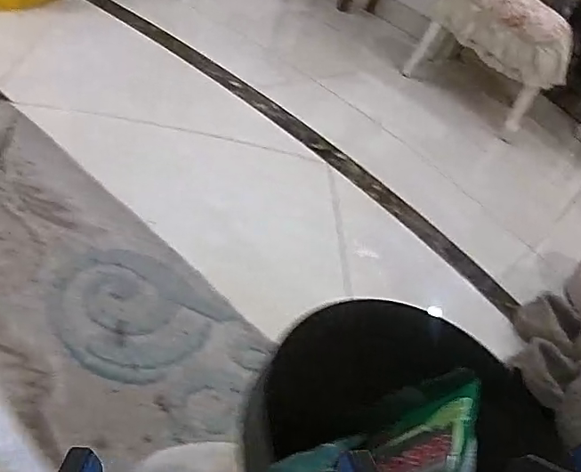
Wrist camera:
**Given pixel (566, 91) and the gray rug near (48, 249), return the one closer to the camera. Use a full sentence.**
In the comparison between pixel (566, 91) and the gray rug near (48, 249), the closer to the camera is the gray rug near (48, 249).

**Between pixel (357, 69) and pixel (108, 84), which is at greater depth? Use a full sentence.**
Measured from the camera, the farther of pixel (357, 69) and pixel (108, 84) is pixel (357, 69).

**What's the distance to pixel (334, 215) from the camera position (centimeters)? Use a full sentence.**
Looking through the camera, pixel (334, 215) is about 113 cm away.

**Looking at this photo, what's the depth of pixel (269, 93) (centimeters)? Use a full sentence.**
The distance from the camera to pixel (269, 93) comes out to 147 cm.

**Which one's nearer, pixel (563, 215) or pixel (192, 144)? Use a full sentence.**
Of pixel (563, 215) and pixel (192, 144), the one in front from the camera's view is pixel (192, 144).

